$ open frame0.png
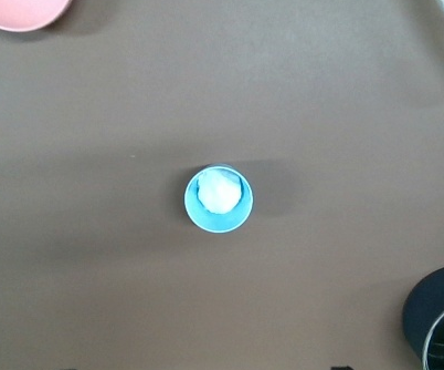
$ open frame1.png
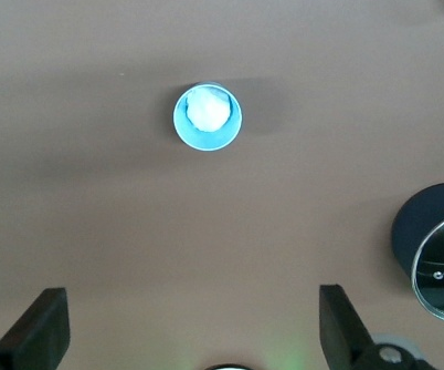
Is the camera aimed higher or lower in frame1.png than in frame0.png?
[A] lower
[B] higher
A
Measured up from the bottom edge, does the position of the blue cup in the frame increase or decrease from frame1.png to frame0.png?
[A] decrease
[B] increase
A
